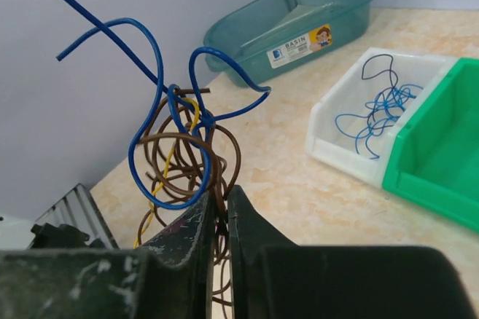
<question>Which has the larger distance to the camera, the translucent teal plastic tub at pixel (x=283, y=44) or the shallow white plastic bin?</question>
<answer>translucent teal plastic tub</answer>
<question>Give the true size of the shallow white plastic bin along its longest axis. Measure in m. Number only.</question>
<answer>0.184</answer>
